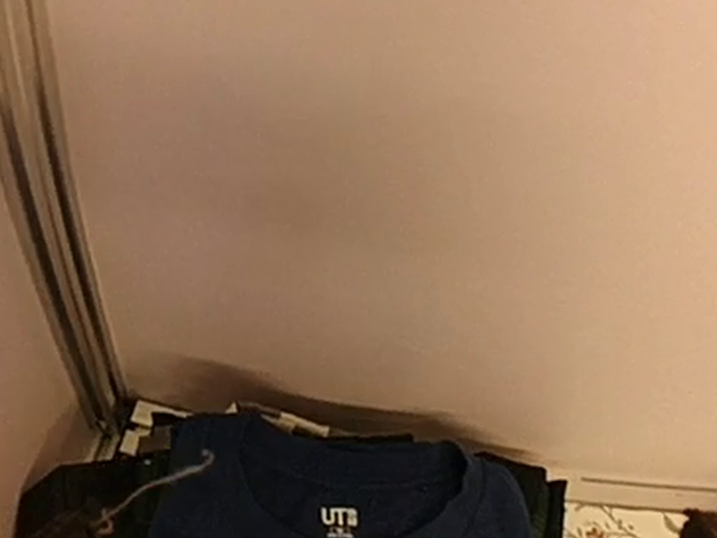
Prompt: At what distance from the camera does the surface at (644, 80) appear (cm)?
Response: 27.4 cm

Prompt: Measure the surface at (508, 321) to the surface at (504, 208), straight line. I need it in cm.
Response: 9.1 cm

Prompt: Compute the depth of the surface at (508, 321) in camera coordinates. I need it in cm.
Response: 40.3 cm

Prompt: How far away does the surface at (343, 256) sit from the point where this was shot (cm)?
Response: 38.3 cm

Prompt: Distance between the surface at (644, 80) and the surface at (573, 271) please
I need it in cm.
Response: 12.6 cm

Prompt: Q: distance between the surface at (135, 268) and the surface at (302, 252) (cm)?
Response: 11.8 cm

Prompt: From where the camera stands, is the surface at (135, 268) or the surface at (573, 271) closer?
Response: the surface at (573, 271)

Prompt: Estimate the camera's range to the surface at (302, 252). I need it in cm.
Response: 38.5 cm

